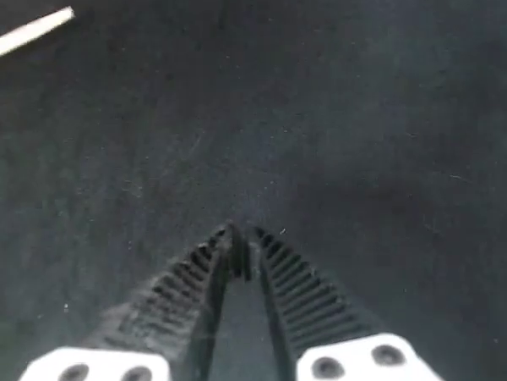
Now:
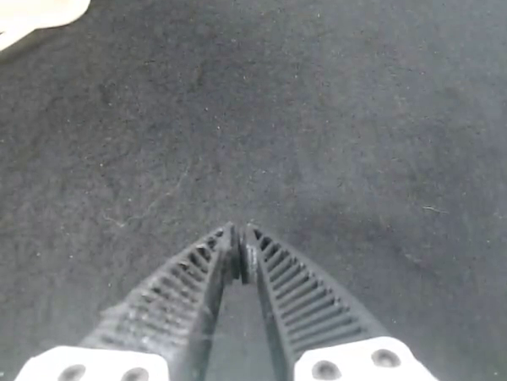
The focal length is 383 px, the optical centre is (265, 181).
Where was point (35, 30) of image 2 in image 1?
out of view
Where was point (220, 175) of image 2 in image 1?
[241, 134]
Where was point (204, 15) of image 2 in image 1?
out of view
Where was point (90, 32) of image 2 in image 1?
out of view
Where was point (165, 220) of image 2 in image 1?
[184, 180]
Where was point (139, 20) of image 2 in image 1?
out of view
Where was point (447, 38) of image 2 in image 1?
out of view
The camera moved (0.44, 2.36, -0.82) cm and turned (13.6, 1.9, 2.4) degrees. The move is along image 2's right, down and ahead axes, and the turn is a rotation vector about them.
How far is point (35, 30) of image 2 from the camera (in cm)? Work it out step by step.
Same point in image 1: out of view, so can't triangulate
Depth ≈ 20.1 cm
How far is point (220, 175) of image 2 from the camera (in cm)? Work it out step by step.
Same point in image 1: (241, 134)
Lens distortion: small
With the camera's turn undone = (241, 134) rotated by (-13.6, -1.9, -2.4) degrees = (228, 227)
Parallax in y = 227 - 175 = 52 px
Pixels from centre = 227 - 181 = 46 px
Depth = (focal length * move down - pixels from centre * move ahead) / parallax = (383 * 2.36 - 46 * (-0.82)) / 52 = (903.88 - (-37.72)) / 52 = 941.6 / 52 = 18.1 cm
